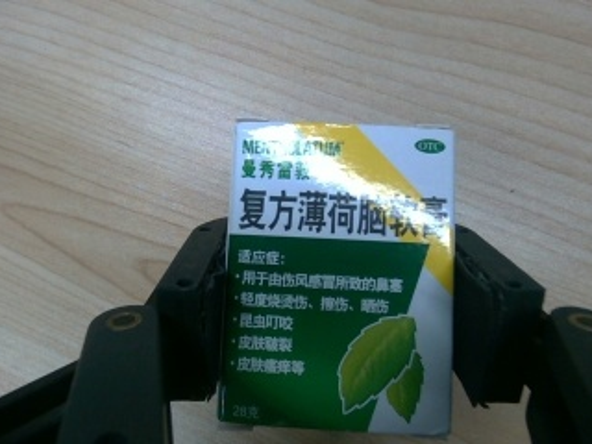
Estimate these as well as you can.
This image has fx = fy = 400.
Input: distance camera the point at (576, 369)
Give it in centimetres. Leave out the unit.
Output: 5.6
Input: 6 cm: is the point at (137, 178) farther than that from the camera? Answer yes or no.
Output: Yes.
Input: Range to the point at (319, 393)? Give it in centimetres. Leave out the unit.
Output: 7.9
